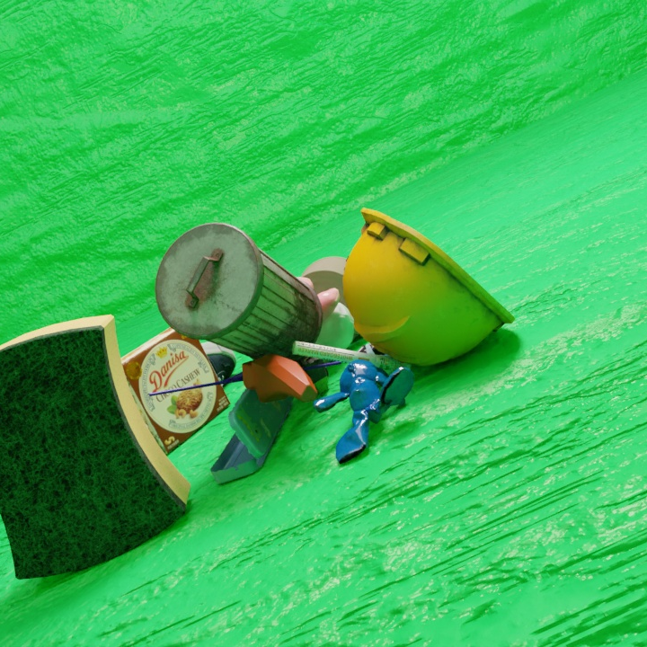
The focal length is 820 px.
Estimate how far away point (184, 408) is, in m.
1.173
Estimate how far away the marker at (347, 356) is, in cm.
98.6
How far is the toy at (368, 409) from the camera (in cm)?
89.5
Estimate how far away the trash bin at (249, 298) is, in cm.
96.7
